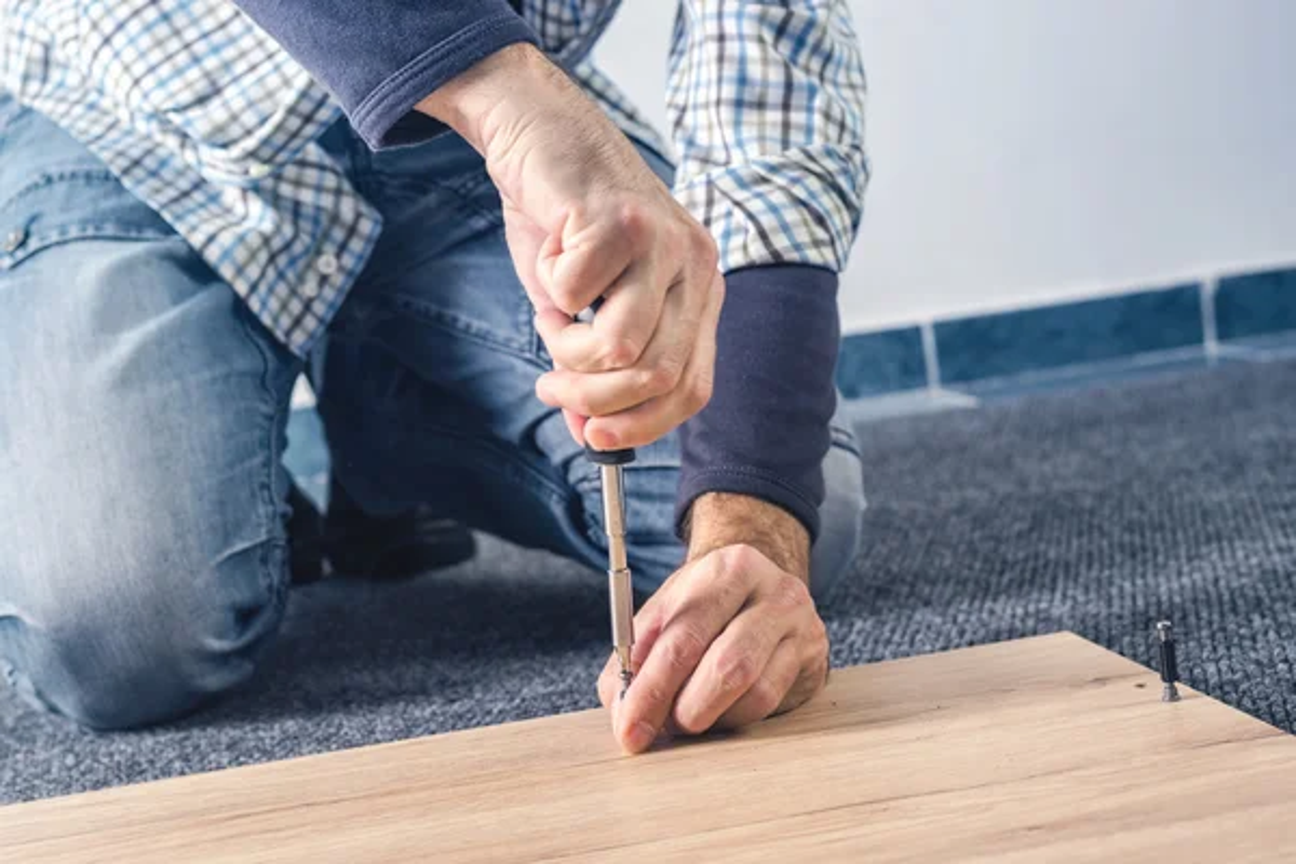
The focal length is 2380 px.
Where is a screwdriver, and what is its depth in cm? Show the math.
Location: (616, 545)
Edges: (595, 303), (625, 696)
Apparent size = √((625 − 595)² + (696 − 303)²) = 394 px
True size ≈ 16.5 cm
Depth = focal length × true size / apparent size = 2380 × 16.5 / 394 = 99.7 cm
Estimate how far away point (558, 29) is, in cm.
134.7
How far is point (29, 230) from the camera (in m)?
1.35
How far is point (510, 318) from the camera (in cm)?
138.2
